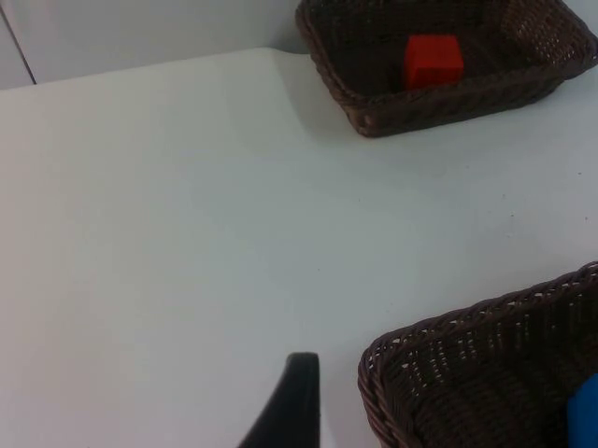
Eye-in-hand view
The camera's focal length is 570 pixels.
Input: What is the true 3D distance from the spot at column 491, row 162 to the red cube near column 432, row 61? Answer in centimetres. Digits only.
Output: 11.9
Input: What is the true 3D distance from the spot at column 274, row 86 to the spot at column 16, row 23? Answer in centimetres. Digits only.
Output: 27.5
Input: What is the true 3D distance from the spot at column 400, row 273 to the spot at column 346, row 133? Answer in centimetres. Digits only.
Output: 18.4
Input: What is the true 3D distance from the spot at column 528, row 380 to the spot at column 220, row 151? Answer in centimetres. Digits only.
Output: 36.2
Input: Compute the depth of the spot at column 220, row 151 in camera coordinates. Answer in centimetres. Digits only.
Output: 59.8
